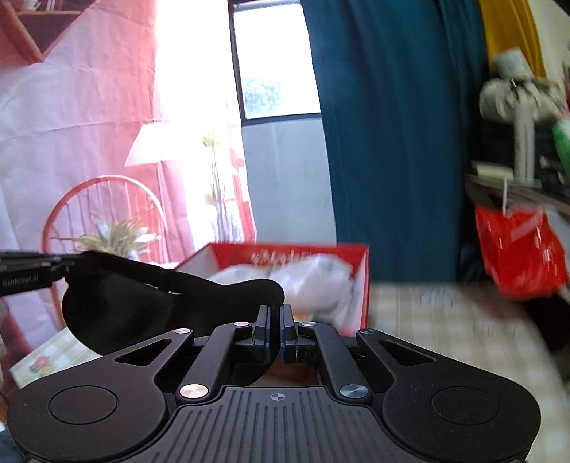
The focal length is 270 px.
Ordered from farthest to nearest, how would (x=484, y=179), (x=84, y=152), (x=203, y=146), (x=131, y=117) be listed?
(x=203, y=146) > (x=131, y=117) > (x=84, y=152) > (x=484, y=179)

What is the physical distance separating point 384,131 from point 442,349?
15.69 inches

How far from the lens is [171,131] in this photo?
0.771m

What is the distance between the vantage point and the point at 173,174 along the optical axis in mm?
799

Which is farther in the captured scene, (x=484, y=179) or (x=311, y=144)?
(x=311, y=144)

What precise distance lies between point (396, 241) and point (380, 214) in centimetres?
6.7

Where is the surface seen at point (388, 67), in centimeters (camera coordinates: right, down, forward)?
(19.6, -30.9, 41.9)

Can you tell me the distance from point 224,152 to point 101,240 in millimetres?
614

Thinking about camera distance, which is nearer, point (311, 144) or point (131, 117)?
point (131, 117)

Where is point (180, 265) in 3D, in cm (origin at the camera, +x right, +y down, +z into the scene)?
(-17.6, 5.6, 43.5)

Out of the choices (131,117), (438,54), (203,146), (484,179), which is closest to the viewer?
(438,54)

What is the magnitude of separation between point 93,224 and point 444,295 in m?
0.816

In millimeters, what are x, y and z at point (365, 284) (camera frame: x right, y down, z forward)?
(102, 66, 330)

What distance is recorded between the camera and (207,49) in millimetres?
875

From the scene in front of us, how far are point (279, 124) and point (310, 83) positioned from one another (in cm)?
44.8

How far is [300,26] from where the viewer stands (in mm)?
1808

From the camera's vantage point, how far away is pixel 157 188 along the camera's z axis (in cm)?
74.5

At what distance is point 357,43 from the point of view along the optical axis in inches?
17.03

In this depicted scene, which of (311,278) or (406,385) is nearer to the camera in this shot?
(406,385)

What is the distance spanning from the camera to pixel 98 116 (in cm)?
52.6

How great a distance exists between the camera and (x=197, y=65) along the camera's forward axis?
2.743ft

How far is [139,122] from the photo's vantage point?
25.62 inches

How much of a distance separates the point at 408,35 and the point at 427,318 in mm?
522
